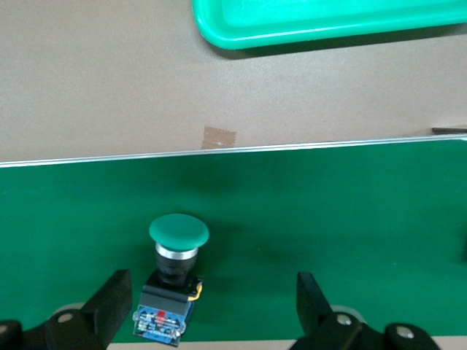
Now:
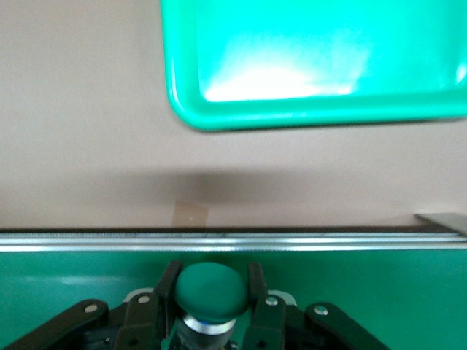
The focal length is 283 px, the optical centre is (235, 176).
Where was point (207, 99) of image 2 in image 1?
[231, 24]
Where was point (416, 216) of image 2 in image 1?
[433, 130]
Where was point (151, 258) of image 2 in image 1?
[192, 160]
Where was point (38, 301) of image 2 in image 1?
[91, 206]
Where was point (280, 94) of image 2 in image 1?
[300, 14]
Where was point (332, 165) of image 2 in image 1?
[351, 83]
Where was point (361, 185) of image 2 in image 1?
[380, 102]
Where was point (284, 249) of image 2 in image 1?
[314, 145]
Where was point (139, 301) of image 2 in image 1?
on the gripper
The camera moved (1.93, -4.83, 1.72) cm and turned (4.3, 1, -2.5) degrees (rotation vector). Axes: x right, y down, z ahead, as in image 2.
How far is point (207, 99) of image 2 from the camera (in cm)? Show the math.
In image 1: (231, 24)
Lens distortion: small
Corrected for the turn = (231, 24) rotated by (-4.3, -1, 2.5) degrees = (232, 50)
Parallax in y = 50 - 99 = -49 px
Pixels from centre = 50 - 176 = -126 px
Depth = (focal length * move down - pixels from centre * move ahead) / parallax = (283 * (-4.83) - (-126) * 1.72) / (-49) = (-1366.89 - (-216.72)) / (-49) = -1150.17 / (-49) = 23.5 cm
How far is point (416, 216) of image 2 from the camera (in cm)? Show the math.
In image 1: (433, 130)
Lens distortion: small
Corrected for the turn = (433, 130) rotated by (-4.3, -1, 2.5) degrees = (425, 160)
Parallax in y = 160 - 216 = -56 px
Pixels from centre = 160 - 176 = -16 px
Depth = (focal length * move down - pixels from centre * move ahead) / parallax = (283 * (-4.83) - (-16) * 1.72) / (-56) = (-1366.89 - (-27.52)) / (-56) = -1339.37 / (-56) = 23.9 cm
